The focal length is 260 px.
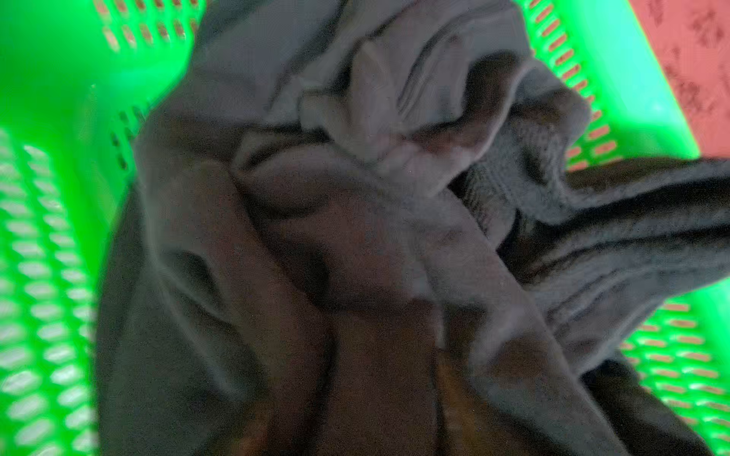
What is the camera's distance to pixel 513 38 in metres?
0.11

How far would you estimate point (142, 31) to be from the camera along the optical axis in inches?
5.06

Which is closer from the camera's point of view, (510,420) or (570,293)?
(510,420)

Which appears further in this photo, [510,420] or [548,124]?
[548,124]

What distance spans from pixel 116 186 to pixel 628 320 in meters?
0.26

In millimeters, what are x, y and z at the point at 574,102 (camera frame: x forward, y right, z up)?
(101, 85, 44)

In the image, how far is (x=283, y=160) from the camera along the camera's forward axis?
0.10m

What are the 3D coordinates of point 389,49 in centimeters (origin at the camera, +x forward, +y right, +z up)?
(9.0, 1.0, 5.6)

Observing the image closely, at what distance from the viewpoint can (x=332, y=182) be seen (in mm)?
96

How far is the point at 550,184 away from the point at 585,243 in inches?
1.32

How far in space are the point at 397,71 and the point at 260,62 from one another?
0.175 feet

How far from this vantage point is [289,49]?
0.10m

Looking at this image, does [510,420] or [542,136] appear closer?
[510,420]

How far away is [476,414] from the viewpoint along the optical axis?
0.06m

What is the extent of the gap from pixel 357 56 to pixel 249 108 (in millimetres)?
46

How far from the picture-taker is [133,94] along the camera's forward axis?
135mm

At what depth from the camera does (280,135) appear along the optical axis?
4.00 inches

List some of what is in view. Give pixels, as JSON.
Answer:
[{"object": "black shorts", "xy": [356, 237]}]
